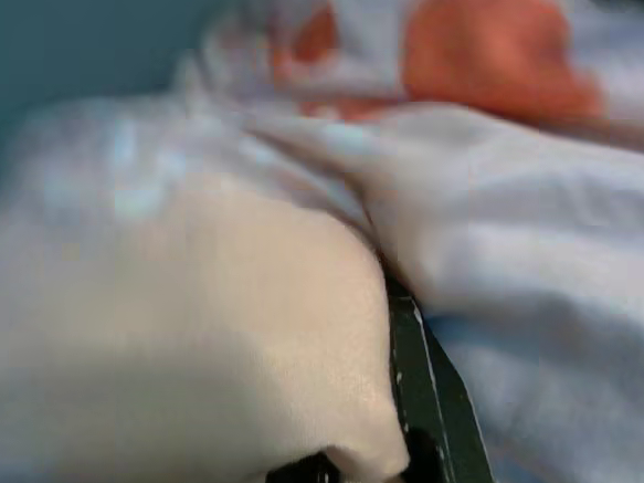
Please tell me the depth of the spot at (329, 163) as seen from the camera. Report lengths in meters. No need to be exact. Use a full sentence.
The distance from the camera to the spot at (329, 163) is 0.10 m.
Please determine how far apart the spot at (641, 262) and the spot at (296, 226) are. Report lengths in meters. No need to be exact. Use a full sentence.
The vector from the spot at (641, 262) to the spot at (296, 226) has a length of 0.06 m.
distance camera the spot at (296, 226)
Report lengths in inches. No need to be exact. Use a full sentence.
From the viewpoint of this photo, the spot at (296, 226) is 3 in away.
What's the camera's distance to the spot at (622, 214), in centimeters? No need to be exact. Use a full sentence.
Relative to the camera, the spot at (622, 214) sits at a depth of 8 cm.
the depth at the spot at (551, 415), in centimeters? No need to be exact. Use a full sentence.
From where the picture was taken, the spot at (551, 415) is about 7 cm away.
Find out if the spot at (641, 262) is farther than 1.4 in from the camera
yes
